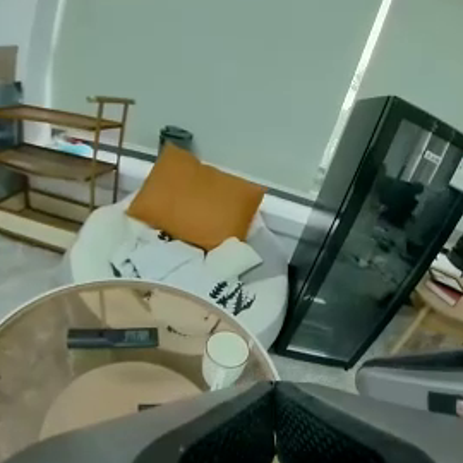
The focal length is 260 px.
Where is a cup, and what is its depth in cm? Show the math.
Position in the image: (223, 359)
Edges: (203, 360), (246, 360)
Span in pixels = 246 - 203 = 43 px
Real span ~ 6.9 cm
Depth = focal length * real span / span in pixels = 260 * 6.9 / 43 = 41.7 cm
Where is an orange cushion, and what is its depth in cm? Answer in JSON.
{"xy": [196, 201], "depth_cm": 108.6}
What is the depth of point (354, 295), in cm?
88.7
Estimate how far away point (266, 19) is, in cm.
100.3
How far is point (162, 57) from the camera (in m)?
1.083
